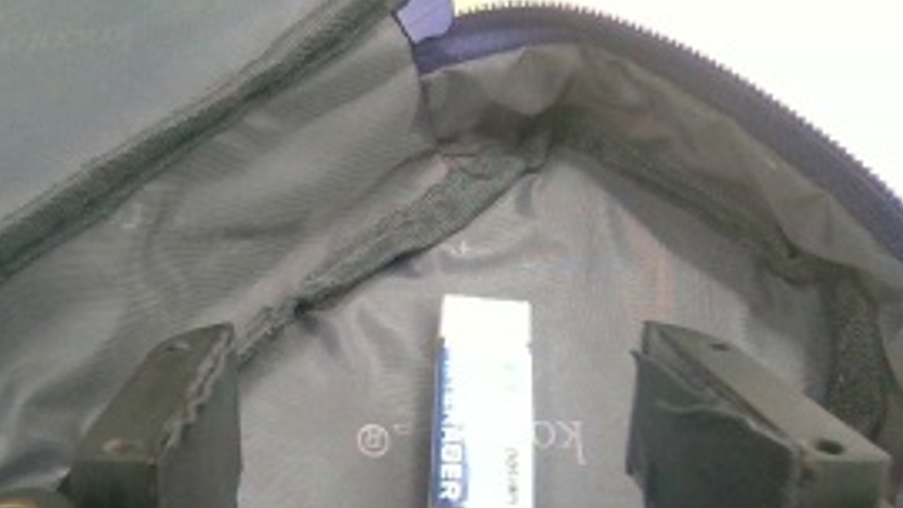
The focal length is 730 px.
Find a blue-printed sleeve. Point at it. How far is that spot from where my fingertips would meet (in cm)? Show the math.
Where the fingertips would meet: pixel (430, 375), depth: about 11.2 cm
Blue-printed sleeve: pixel (483, 412), depth: about 13.3 cm
Forward = object depth - fingertip depth = 13.3 - 11.2 = 2.1 cm
Right of the fingertips: about 1.1 cm
Down from the fingertips: about 0.8 cm
Total distance = sqrt(forward^2 + right^2 + down^2) = sqrt(2.1^2 + 1.1^2 + 0.8^2) = 2.5 cm
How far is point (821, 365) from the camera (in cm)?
14.0
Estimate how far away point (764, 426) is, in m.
0.073
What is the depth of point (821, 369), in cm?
14.0
